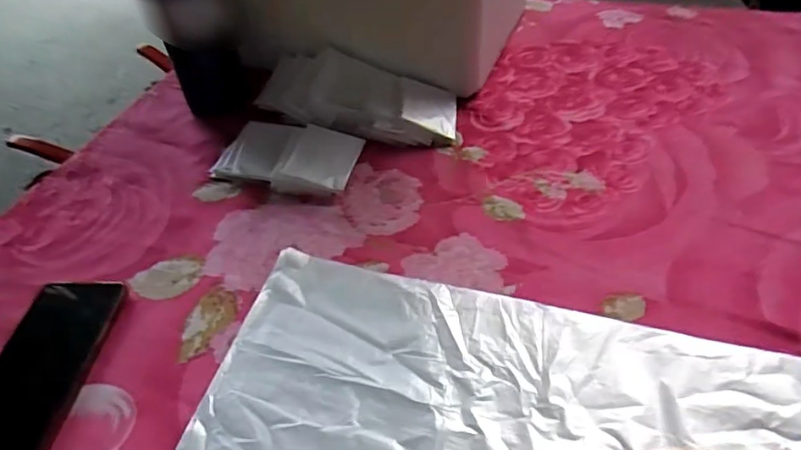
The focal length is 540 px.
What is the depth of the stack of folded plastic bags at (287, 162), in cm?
55.7
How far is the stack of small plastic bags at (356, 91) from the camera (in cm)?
61.5
